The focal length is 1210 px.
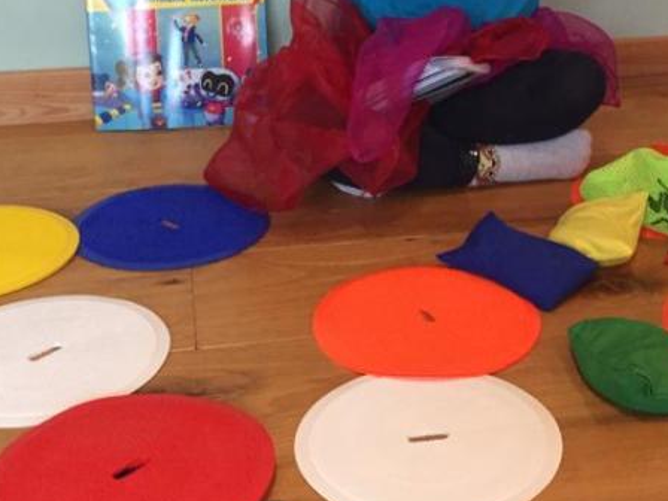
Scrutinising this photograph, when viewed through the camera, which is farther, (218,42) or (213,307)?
(218,42)

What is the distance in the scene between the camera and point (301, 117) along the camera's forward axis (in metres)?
1.11

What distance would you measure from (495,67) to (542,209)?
142 mm

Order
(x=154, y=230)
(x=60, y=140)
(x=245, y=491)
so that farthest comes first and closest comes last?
(x=60, y=140) → (x=154, y=230) → (x=245, y=491)

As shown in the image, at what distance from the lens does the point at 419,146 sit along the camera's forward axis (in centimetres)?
114

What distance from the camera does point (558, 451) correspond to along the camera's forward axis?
0.78 meters

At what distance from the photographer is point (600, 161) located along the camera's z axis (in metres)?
1.22

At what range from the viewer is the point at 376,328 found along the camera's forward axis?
3.02ft

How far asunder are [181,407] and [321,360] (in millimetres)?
113

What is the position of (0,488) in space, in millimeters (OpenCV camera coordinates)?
(-199, 142, 768)

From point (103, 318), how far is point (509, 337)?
310 mm

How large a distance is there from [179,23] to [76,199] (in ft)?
0.81

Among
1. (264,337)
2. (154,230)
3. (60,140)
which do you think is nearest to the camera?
(264,337)

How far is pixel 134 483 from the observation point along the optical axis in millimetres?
759

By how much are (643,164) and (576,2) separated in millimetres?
369

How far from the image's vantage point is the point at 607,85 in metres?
1.17

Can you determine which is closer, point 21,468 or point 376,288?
point 21,468

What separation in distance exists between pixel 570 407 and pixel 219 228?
15.6 inches

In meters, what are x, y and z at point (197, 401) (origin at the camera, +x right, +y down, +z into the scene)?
(-0.09, 0.10, 0.84)

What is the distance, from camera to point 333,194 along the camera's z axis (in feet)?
3.83

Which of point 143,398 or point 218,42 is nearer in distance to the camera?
point 143,398

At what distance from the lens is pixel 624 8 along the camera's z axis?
1.38 meters

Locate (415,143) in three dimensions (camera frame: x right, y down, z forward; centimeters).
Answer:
(8, -10, 113)
